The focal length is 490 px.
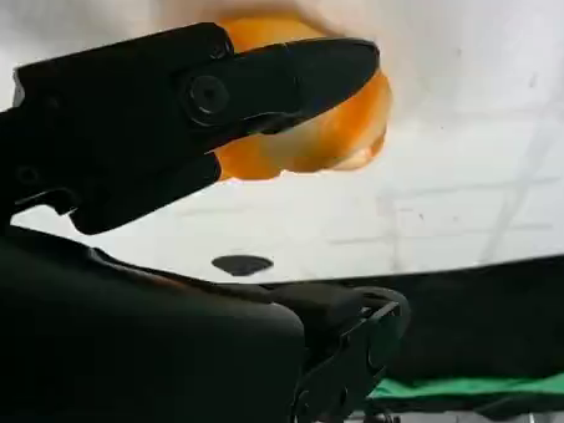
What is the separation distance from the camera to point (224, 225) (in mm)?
383

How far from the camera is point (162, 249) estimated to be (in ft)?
1.451

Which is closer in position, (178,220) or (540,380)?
(178,220)

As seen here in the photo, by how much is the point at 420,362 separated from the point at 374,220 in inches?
21.30

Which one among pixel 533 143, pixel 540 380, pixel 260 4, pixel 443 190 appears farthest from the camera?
pixel 540 380

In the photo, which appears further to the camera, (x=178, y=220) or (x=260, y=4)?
(x=178, y=220)

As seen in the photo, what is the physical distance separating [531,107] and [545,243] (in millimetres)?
242

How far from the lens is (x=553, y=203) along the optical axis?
332mm

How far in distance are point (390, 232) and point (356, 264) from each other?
0.096 m

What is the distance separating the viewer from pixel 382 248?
1.431 ft

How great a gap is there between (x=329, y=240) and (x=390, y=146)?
0.560ft

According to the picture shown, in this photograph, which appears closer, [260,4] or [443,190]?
[260,4]

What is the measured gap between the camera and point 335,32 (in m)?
0.178

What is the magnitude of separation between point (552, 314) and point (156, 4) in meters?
0.766

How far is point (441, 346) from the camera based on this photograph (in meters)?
0.800

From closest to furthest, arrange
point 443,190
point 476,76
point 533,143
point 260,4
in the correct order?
point 260,4, point 476,76, point 533,143, point 443,190

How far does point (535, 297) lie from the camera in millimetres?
742

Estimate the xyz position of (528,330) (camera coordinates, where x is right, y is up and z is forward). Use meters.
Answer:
(0.388, -0.188, 0.746)

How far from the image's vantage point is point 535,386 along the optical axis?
75.4cm

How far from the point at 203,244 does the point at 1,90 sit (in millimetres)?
231

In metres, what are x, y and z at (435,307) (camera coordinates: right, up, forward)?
(0.253, -0.160, 0.795)

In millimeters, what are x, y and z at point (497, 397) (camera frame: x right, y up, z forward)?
(381, -330, 842)

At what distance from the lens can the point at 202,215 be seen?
1.196 feet
